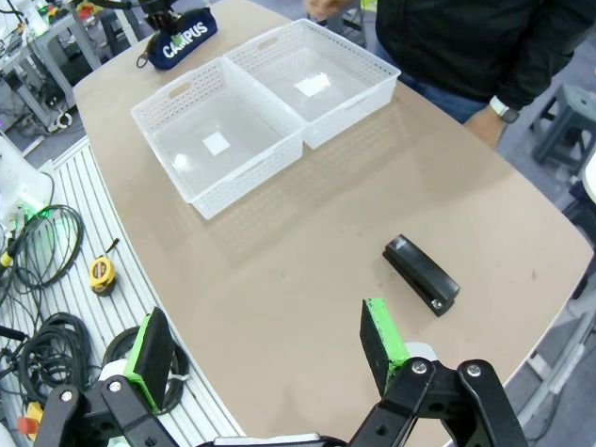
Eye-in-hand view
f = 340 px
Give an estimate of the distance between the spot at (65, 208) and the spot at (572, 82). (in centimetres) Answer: About 308.0 cm.
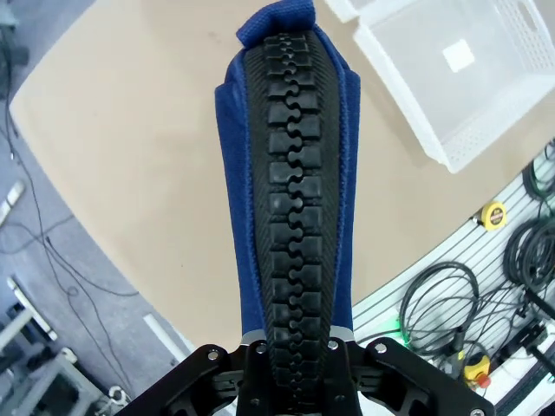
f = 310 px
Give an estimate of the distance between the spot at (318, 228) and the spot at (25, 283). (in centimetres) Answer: About 206.5 cm.
